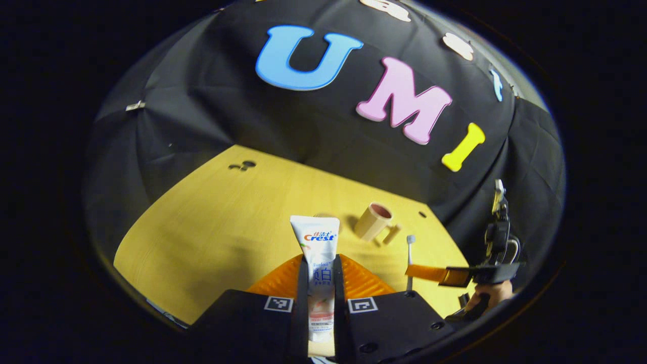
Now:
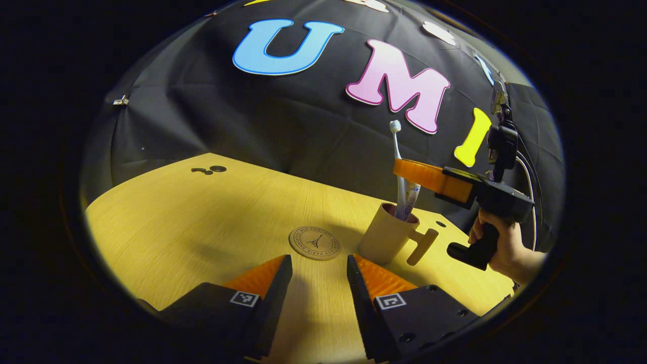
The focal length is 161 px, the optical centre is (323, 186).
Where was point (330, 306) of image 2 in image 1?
hidden
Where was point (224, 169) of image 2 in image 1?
[254, 164]
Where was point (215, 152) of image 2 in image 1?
[240, 144]
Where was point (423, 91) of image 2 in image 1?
[423, 109]
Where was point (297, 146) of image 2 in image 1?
[312, 146]
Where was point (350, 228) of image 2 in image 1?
[350, 215]
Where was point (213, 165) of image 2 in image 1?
[244, 160]
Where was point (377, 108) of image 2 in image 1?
[380, 123]
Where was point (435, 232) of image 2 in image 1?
[396, 226]
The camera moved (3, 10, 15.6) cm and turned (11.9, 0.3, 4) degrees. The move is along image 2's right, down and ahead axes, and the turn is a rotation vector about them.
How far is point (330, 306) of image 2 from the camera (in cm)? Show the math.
Same point in image 1: hidden, so can't triangulate
Depth: about 13.7 cm
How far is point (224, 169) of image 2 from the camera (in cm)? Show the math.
Same point in image 1: (254, 164)
Lens distortion: too large to triangulate
Depth: about 41.4 cm
